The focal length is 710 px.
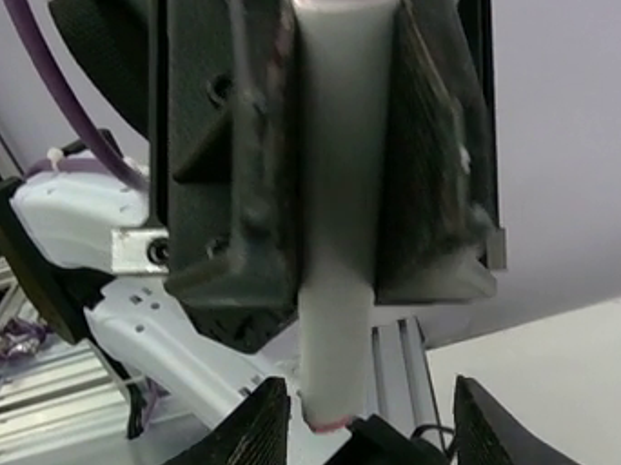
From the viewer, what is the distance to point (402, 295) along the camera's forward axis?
0.300 feet

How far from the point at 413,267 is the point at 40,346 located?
92.0 centimetres

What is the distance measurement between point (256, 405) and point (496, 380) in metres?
0.518

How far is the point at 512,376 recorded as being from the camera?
0.603 meters

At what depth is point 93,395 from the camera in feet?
2.604

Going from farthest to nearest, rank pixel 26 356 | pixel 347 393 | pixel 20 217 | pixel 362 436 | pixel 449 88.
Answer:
1. pixel 26 356
2. pixel 20 217
3. pixel 362 436
4. pixel 347 393
5. pixel 449 88

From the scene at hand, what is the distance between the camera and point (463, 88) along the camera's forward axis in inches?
2.46

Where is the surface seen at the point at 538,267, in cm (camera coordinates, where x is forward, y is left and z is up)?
(69.8, -23.0, -3.5)

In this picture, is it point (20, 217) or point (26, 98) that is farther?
point (26, 98)

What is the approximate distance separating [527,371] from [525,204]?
16.1 cm

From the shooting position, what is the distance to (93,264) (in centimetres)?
41.6

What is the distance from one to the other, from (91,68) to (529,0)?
0.438 m

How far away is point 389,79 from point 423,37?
11 mm

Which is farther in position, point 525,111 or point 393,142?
point 525,111

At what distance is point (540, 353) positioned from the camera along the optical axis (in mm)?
616

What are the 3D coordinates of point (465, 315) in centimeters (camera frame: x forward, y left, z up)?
(72.3, -16.1, -8.6)

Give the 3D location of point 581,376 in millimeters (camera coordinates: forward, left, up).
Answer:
(575, -230, -122)

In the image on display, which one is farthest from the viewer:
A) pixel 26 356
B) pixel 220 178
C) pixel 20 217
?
pixel 26 356

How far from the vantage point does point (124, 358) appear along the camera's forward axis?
476mm

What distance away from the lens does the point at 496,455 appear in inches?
3.85

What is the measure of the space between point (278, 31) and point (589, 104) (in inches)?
23.81

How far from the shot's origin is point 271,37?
0.071m

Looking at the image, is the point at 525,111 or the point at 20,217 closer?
the point at 20,217
